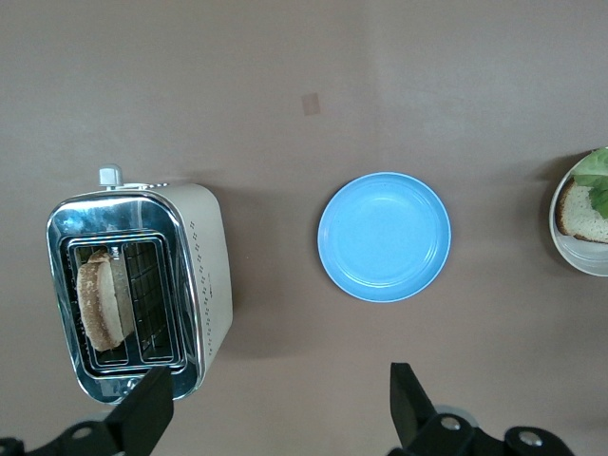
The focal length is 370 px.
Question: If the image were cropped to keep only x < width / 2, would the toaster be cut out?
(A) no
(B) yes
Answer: A

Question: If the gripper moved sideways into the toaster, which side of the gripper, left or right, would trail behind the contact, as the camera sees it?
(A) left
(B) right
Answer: B

